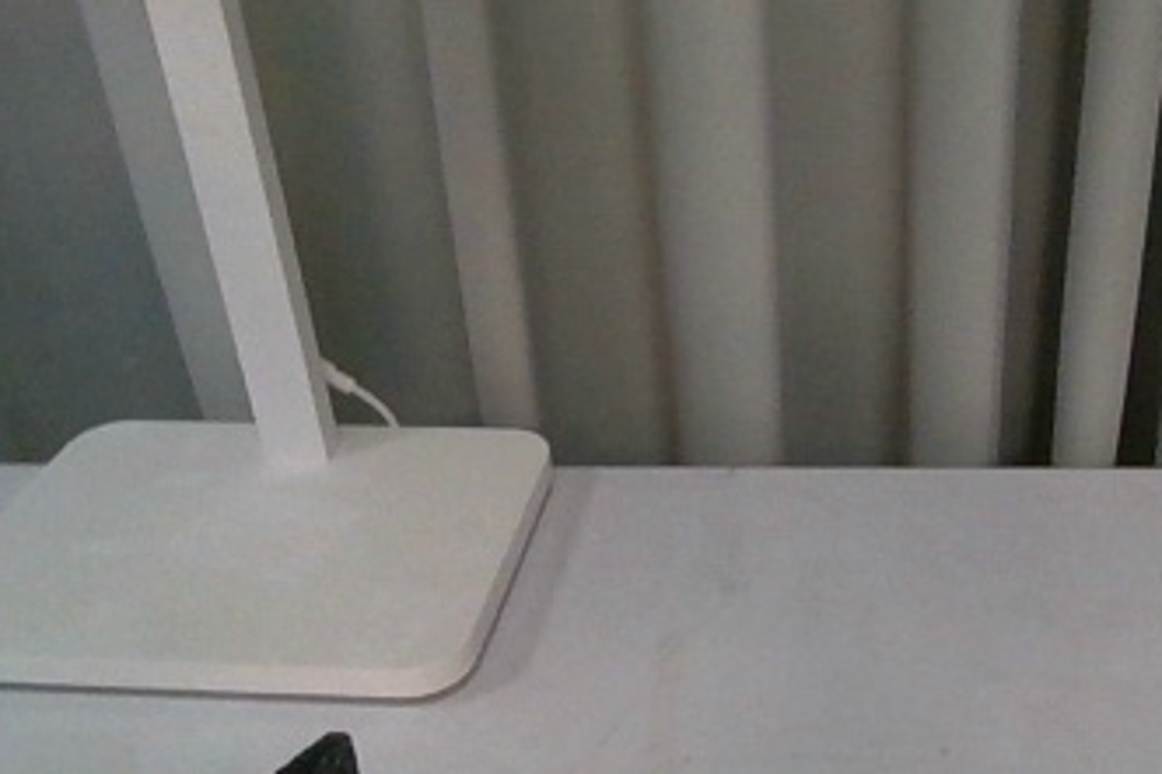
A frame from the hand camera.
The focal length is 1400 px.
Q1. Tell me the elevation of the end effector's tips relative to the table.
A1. 22.5 cm

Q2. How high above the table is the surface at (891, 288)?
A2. 6.5 cm

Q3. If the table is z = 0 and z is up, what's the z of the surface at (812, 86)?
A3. 15.0 cm

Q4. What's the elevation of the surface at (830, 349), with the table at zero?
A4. 3.6 cm

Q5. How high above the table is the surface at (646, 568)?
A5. 0.0 cm

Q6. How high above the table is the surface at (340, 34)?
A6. 17.1 cm

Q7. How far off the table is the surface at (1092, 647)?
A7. 0.0 cm

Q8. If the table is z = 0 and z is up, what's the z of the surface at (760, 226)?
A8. 9.9 cm

